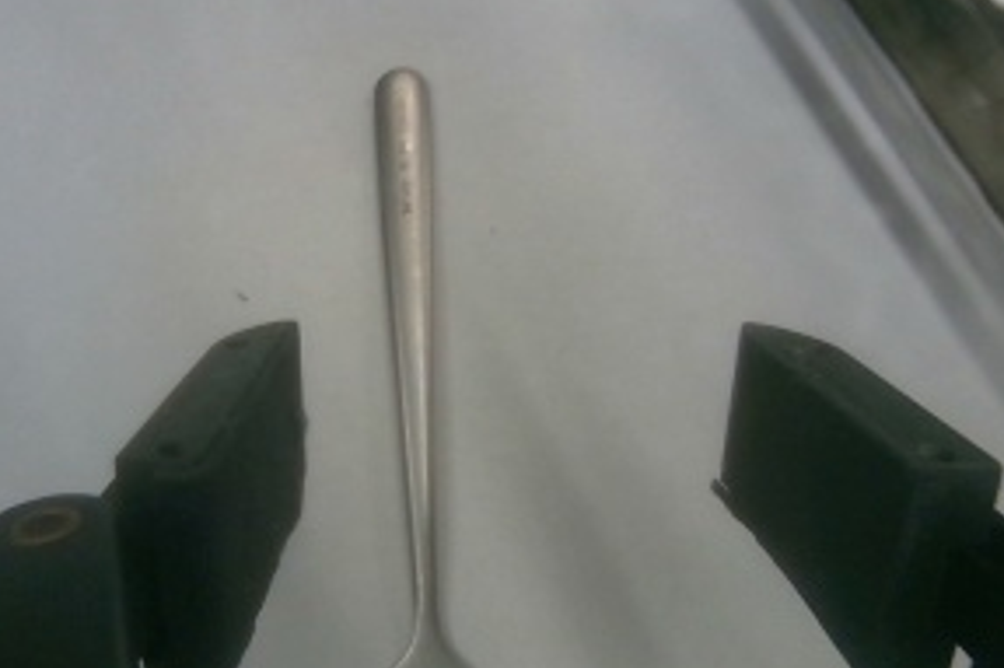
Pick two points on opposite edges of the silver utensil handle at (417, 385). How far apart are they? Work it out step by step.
Actual size: about 12.6 cm
Endpoints: (400, 71), (430, 616)
Apparent size = sqrt((430 - 400)^2 + (616 - 71)^2) = 546 px
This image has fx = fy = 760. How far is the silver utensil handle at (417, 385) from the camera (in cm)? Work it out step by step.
Depth = focal length * actual size / apparent size = 760 * 12.6 / 546 = 17.5 cm
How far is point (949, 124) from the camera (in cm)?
17.4
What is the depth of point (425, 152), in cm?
18.2
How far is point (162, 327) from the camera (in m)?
0.175
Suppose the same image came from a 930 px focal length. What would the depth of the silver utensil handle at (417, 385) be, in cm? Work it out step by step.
Depth = focal length * actual size / apparent size = 930 * 12.6 / 546 = 21.5 cm
